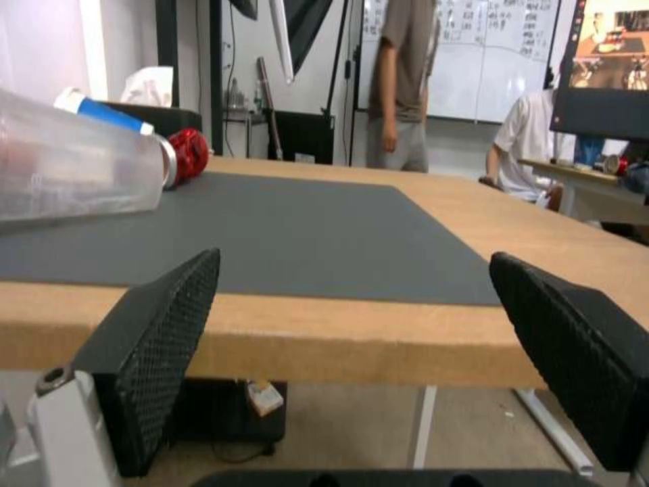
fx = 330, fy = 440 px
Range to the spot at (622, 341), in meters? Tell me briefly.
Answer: About 0.076 meters.
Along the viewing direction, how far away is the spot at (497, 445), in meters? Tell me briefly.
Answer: Estimated at 1.204 meters.
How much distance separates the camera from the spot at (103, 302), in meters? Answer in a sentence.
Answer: It's 0.178 meters away.
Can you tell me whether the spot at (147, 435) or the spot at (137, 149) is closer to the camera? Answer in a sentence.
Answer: The closer one is the spot at (147, 435).
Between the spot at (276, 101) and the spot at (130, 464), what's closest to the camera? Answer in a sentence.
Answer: It's the spot at (130, 464).
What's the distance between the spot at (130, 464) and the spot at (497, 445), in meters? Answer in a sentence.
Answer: My estimate is 1.413 meters.
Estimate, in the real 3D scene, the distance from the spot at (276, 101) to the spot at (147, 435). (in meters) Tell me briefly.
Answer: About 2.802 meters.
